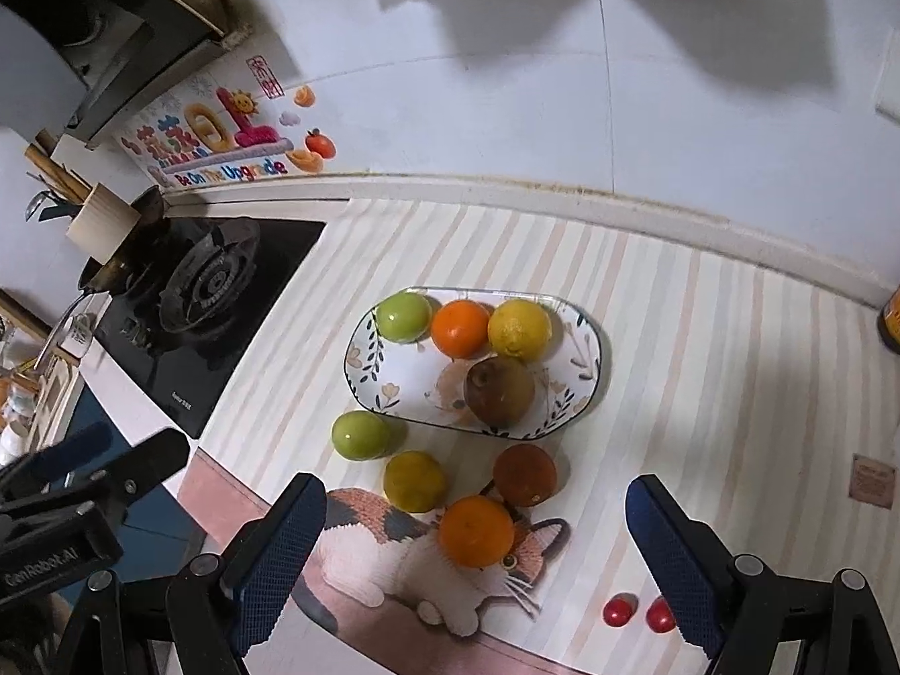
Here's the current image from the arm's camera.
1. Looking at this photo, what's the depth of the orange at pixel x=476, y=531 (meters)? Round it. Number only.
0.32
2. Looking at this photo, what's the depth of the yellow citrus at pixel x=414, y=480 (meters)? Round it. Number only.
0.35
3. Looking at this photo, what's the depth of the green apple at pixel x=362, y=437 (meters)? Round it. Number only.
0.39
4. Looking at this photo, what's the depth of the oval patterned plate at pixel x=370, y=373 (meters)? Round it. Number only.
0.46
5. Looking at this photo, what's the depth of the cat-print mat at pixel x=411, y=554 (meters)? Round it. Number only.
0.37
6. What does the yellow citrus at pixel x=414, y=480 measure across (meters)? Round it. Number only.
0.06
